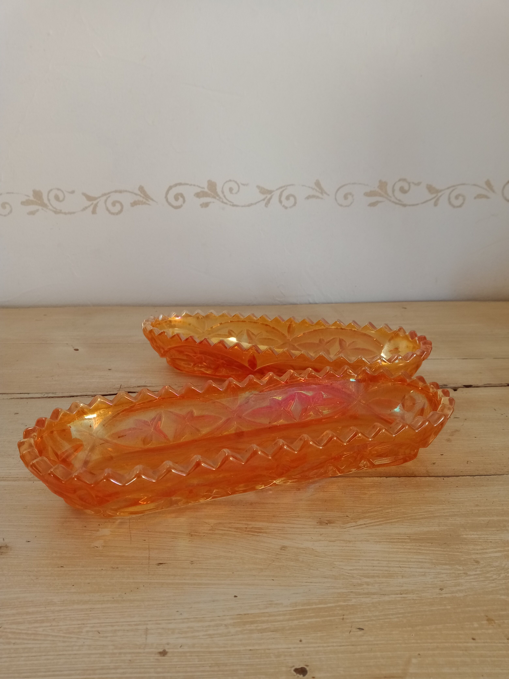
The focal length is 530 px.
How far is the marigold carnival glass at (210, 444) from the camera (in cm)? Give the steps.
Edge pixels: (27, 469), (451, 400)
Physical span: about 23.2 cm
Apparent span = sqrt((451 - 27)^2 + (469 - 400)^2) = 430 px
Depth = focal length * physical span / apparent span = 530 * 23.2 / 430 = 28.6 cm
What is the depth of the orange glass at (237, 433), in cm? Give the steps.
Edge pixels: (29, 472), (448, 392)
Physical span: about 22.9 cm
Apparent span = sqrt((448 - 29)^2 + (472 - 392)^2) = 427 px
Depth = focal length * physical span / apparent span = 530 * 22.9 / 427 = 28.4 cm
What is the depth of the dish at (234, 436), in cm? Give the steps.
Edge pixels: (29, 471), (447, 392)
Physical span: about 22.9 cm
Apparent span = sqrt((447 - 29)^2 + (471 - 392)^2) = 425 px
Depth = focal length * physical span / apparent span = 530 * 22.9 / 425 = 28.6 cm
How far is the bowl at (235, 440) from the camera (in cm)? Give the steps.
Edge pixels: (30, 471), (448, 393)
Physical span: about 22.9 cm
Apparent span = sqrt((448 - 30)^2 + (471 - 393)^2) = 425 px
Depth = focal length * physical span / apparent span = 530 * 22.9 / 425 = 28.6 cm
